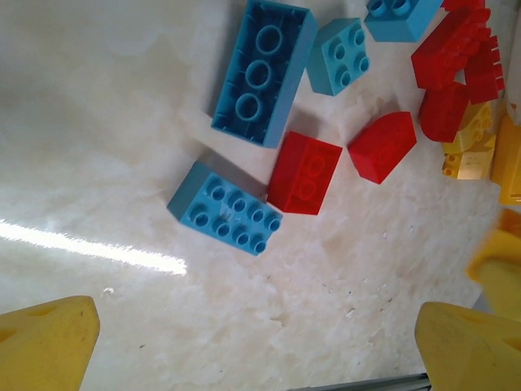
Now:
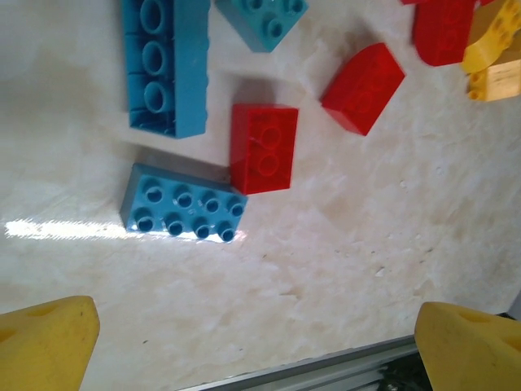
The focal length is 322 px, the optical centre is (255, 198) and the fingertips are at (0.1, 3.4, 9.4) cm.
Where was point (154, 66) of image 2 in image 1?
[256, 81]
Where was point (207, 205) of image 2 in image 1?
[254, 214]
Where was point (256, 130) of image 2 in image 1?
[307, 158]
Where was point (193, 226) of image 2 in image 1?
[233, 232]
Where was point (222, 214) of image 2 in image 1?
[260, 226]
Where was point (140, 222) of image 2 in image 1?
[198, 217]
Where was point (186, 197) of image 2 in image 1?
[241, 202]
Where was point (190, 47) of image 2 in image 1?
[294, 74]
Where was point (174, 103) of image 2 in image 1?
[270, 115]
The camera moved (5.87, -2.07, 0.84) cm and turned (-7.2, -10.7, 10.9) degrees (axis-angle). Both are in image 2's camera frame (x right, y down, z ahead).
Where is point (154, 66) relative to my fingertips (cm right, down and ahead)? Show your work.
Match in image 1: (256, 81)
Lens distortion: small
Without the rotation = (256, 81) rotated by (7.2, 10.7, -10.9) degrees = (290, 27)
Shift in x = 290 − 154 = 136 px
Pixels from centre = 290 − 255 = 35 px
Depth = (focal length × move right − pixels from centre × move ahead) ÷ shift = (322 × 5.87 − 35 × 0.84) ÷ 136 = (1890.14 − 29.4) ÷ 136 = 1860.74 ÷ 136 = 13.7 cm
Right of the camera = (x − centre x) × depth ÷ focal length = (154 − 255) × 13.7 ÷ 322 = -4.3 cm
Down from the camera = (y − centre y) × depth ÷ focal length = (66 − 198) × 13.7 ÷ 322 = -5.6 cm
From the fingertips = (right, down, depth) − fingertips = (-4.3, -5.6, 13.7) − (0.1, 3.4, 9.4) = (-4.4, -9.0, 4.3) cm
Would the fingertips close on that exact spot? no
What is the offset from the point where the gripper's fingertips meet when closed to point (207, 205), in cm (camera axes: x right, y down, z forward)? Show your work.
Match in image 1: (254, 214)
Lens distortion: small
Without the rotation = (254, 214) rotated by (7.2, 10.7, -10.9) degrees = (314, 168)
Shift in x = 314 − 207 = 107 px
Pixels from centre = 314 − 255 = 59 px
Depth = (focal length × move right − pixels from centre × move ahead) ÷ shift = (322 × 5.87 − 59 × 0.84) ÷ 107 = (1890.14 − 49.56) ÷ 107 = 1840.58 ÷ 107 = 17.2 cm
Right of the camera = (x − centre x) × depth ÷ focal length = (207 − 255) × 17.2 ÷ 322 = -2.6 cm
Down from the camera = (y − centre y) × depth ÷ focal length = (205 − 198) × 17.2 ÷ 322 = 0.4 cm
From the fingertips = (right, down, depth) − fingertips = (-2.6, 0.4, 17.2) − (0.1, 3.4, 9.4) = (-2.7, -3.0, 7.8) cm
Would the fingertips close on that exact spot? no
